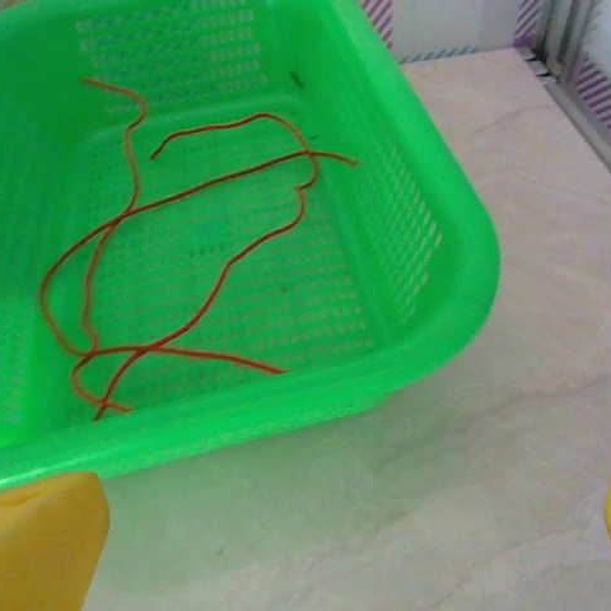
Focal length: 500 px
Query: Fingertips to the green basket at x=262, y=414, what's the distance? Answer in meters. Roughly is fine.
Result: About 0.08 m straight-line.
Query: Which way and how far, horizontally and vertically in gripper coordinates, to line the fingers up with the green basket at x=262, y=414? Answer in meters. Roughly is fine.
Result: You'd move 0.03 m to the left and 0.03 m down.
